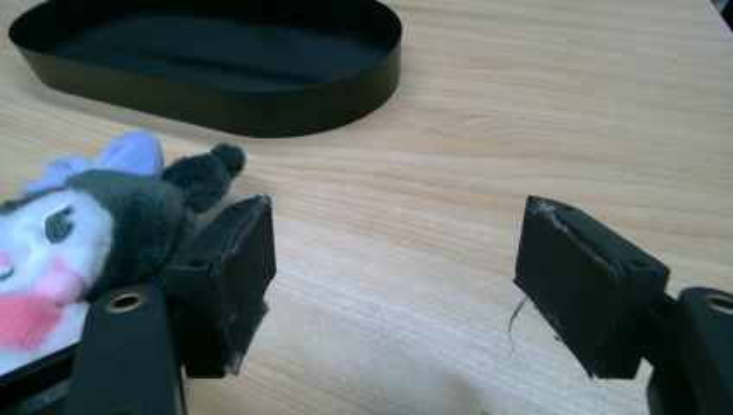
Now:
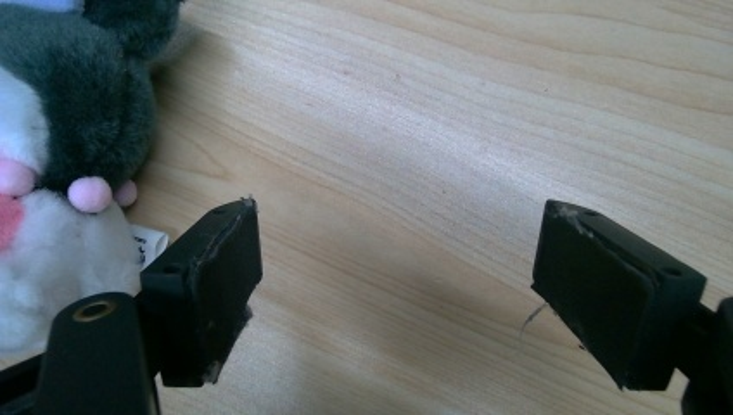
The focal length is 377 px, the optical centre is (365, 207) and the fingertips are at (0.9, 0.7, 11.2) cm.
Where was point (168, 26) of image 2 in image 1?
[221, 189]
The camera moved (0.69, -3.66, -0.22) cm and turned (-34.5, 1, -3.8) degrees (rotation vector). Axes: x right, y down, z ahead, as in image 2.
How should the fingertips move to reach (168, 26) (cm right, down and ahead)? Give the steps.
In image 1: (221, 189)
Lens distortion: small
Without the rotation = (221, 189) rotated by (34.5, -1, 3.8) degrees = (185, -95)
Parallax in y = -95 − 26 = -121 px
Pixels from centre = -95 − 207 = -302 px
Depth = (focal length × move down − pixels from centre × move ahead) ÷ parallax = (377 × (-3.66) − (-302) × (-0.22)) ÷ (-121) = (-1379.82 − 66.44) ÷ (-121) = -1446.26 ÷ (-121) = 12.0 cm
Right of the camera = (x − centre x) × depth ÷ focal length = (168 − 365) × 12.0 ÷ 377 = -6.3 cm
Down from the camera = (y − centre y) × depth ÷ focal length = (26 − 207) × 12.0 ÷ 377 = -5.8 cm
From the fingertips = (right, down, depth) − fingertips = (-6.3, -5.8, 12.0) − (0.9, 0.7, 11.2) = (-7.2, -6.5, 0.8) cm
Would the fingertips close on that exact spot? no
